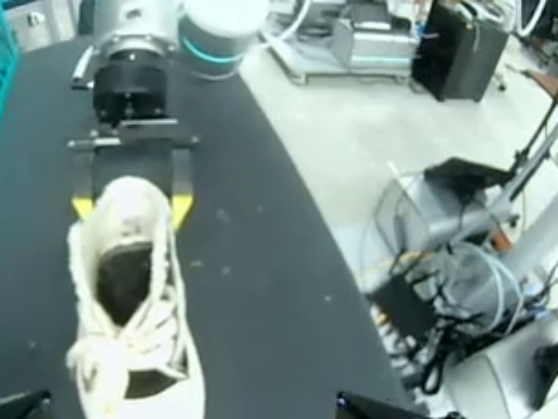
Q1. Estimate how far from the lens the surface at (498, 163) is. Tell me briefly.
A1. The camera is 1899 mm from the surface at (498, 163).

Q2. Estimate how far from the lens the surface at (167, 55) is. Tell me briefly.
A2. The camera is 388 mm from the surface at (167, 55).

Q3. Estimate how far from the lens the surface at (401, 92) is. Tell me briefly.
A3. The camera is 2152 mm from the surface at (401, 92).

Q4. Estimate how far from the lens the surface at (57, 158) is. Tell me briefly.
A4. The camera is 442 mm from the surface at (57, 158).

